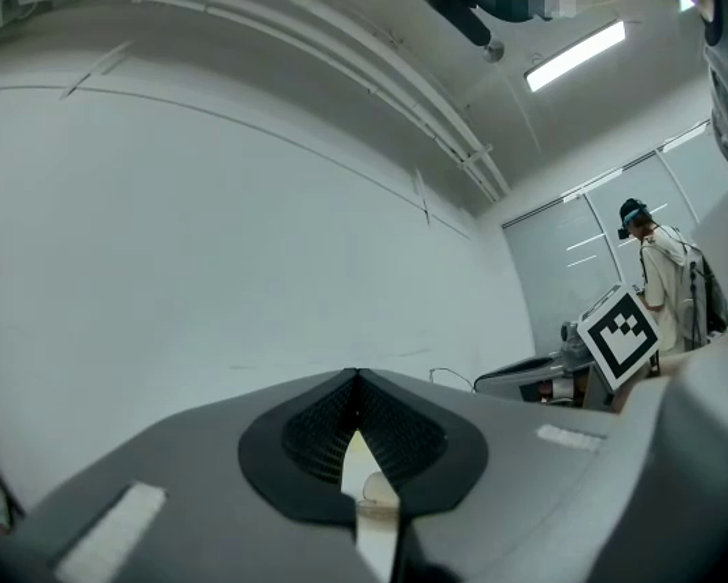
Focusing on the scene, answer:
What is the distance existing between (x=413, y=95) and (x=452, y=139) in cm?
53.1

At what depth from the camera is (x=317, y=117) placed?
104.7 centimetres

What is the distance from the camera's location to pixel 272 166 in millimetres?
760

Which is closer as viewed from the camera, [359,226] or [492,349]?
[359,226]

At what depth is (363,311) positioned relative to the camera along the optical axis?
906mm

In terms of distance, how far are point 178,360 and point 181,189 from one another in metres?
0.566

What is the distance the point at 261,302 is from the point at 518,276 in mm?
2516

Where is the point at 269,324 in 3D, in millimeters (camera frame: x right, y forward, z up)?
(-313, 642, -112)

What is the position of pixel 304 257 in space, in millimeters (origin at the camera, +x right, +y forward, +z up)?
(-233, 779, 133)

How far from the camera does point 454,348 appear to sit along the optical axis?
51.73 inches

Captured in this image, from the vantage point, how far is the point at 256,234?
66.8 cm

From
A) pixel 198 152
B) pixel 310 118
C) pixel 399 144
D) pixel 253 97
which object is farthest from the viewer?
pixel 399 144

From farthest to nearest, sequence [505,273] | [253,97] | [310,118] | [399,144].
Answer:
1. [505,273]
2. [399,144]
3. [310,118]
4. [253,97]

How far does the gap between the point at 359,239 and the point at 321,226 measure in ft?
0.701

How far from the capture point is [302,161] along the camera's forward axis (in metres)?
0.876

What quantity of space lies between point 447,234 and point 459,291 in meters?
0.514

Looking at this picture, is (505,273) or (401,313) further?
(505,273)

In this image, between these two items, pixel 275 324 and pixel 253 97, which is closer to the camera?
pixel 275 324

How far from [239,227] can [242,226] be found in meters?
0.012

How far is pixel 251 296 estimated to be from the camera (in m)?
0.621

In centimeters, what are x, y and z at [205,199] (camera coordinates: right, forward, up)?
(-55.6, 56.2, 31.9)

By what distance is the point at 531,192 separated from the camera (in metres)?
1.852

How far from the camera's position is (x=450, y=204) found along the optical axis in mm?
1957
